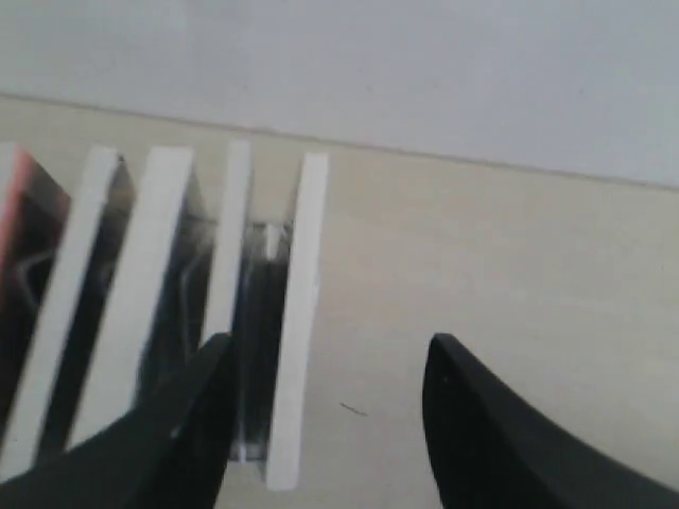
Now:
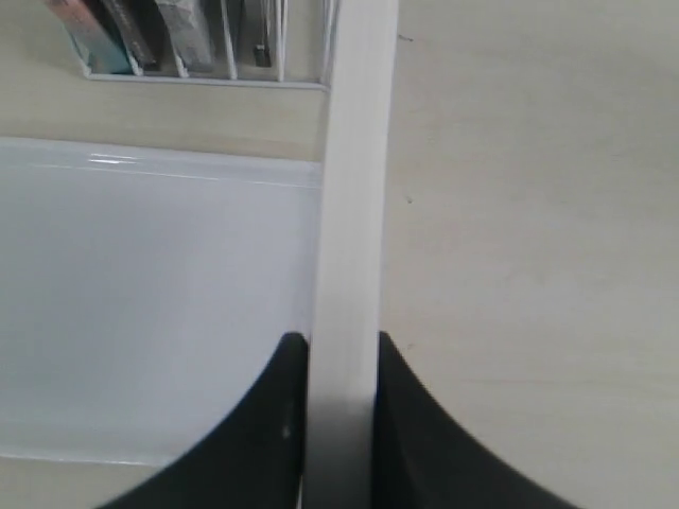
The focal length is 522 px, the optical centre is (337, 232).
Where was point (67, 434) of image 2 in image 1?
out of view
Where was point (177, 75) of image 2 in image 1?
hidden
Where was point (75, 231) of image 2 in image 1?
out of view
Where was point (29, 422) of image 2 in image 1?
out of view
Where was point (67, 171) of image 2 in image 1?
out of view
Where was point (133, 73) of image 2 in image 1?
hidden
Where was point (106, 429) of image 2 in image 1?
out of view
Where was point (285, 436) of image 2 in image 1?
on the gripper
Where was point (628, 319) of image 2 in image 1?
out of view
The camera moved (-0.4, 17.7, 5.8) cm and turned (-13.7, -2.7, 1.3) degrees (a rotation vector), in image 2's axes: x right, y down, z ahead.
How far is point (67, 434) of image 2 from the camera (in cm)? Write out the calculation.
Same point in image 1: out of view, so can't triangulate
Depth by eye ≈ 32.4 cm
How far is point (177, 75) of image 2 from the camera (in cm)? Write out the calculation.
Same point in image 1: hidden, so can't triangulate
Depth by eye ≈ 35.7 cm
